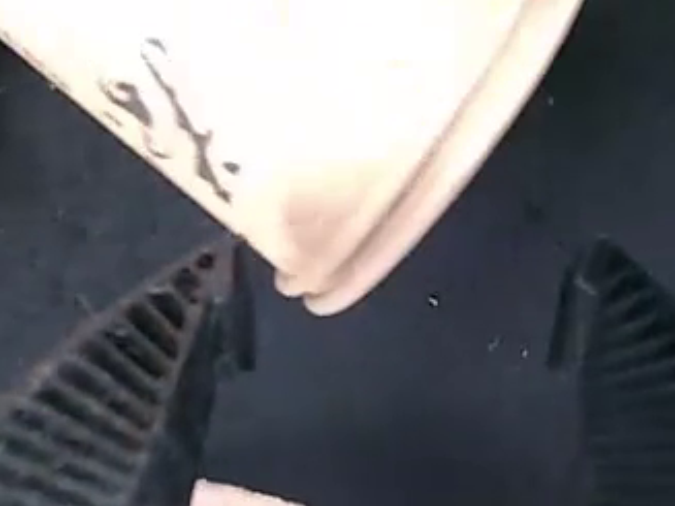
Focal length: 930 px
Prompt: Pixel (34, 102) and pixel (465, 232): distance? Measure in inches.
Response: 3.7 in

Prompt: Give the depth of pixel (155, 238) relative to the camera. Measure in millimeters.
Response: 201 mm

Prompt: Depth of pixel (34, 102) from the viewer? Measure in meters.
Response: 0.188 m

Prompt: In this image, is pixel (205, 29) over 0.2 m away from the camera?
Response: no

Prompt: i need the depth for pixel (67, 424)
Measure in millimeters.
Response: 99 mm

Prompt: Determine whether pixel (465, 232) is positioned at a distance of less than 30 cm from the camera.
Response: yes

